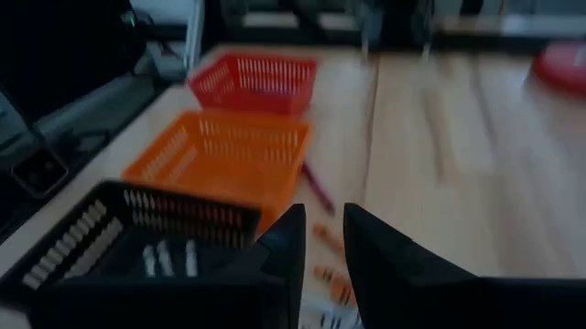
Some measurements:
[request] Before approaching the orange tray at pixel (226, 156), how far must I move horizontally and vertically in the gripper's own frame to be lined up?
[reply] 0.093 meters left and 0.058 meters down.
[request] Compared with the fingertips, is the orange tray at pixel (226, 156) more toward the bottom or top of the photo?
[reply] Top.
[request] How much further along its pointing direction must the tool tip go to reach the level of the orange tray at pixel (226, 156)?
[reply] 0.237 meters.
